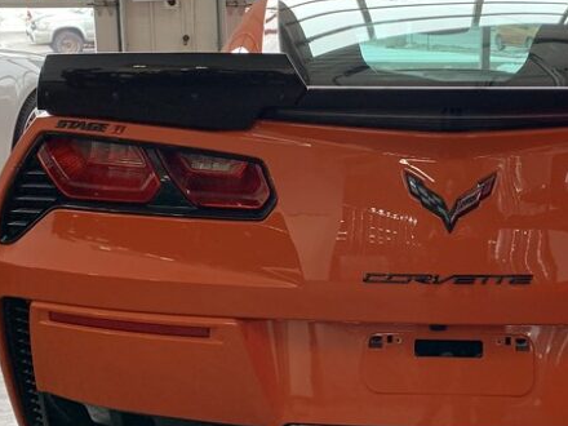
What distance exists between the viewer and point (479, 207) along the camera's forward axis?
1423 millimetres

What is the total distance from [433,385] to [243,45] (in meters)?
1.17

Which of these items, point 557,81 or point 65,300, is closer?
point 65,300

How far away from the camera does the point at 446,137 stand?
145cm

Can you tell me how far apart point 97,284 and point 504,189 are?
27.0 inches

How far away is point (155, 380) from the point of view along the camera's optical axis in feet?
5.25

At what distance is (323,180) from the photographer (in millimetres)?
1488

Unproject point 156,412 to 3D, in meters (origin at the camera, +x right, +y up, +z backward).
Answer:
(-0.21, -0.34, -1.64)

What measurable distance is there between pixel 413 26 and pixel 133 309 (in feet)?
3.48

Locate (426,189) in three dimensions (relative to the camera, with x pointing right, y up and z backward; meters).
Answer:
(0.22, 0.04, -1.44)

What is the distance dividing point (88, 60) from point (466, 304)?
2.54 feet

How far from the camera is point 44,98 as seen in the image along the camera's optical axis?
5.44 feet

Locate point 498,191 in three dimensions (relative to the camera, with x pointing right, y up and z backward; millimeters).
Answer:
(336, 33, -1422)

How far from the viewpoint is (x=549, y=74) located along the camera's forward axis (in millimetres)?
1987

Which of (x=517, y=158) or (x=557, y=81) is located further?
(x=557, y=81)

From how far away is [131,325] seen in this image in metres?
1.59

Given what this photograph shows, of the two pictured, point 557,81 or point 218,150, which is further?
point 557,81

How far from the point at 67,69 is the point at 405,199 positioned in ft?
2.07

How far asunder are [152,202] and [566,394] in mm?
755

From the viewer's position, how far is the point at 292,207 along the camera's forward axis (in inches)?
59.0

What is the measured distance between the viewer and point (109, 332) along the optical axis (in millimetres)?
1608
